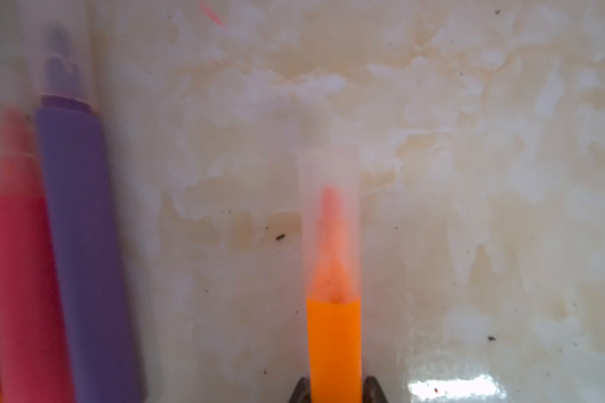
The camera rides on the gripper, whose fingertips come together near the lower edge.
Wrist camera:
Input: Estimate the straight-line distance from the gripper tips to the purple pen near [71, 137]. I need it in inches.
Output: 4.5
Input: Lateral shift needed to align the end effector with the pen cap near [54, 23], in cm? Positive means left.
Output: 9.1
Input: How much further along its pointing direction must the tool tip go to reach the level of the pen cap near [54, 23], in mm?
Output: 49
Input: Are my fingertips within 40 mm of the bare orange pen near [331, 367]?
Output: Yes.
